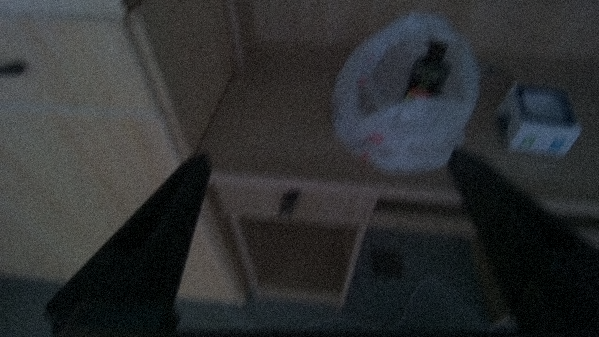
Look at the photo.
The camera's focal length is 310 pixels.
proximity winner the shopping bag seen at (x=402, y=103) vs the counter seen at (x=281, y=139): The shopping bag
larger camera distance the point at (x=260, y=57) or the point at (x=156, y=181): The point at (x=260, y=57)
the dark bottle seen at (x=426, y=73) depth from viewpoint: 548 millimetres
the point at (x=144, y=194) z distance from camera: 564 millimetres
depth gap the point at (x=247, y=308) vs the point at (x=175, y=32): 591 millimetres
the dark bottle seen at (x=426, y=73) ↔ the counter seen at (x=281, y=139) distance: 285 millimetres
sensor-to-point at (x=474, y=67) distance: 532 millimetres
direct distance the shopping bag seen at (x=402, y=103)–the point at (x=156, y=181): 419 millimetres
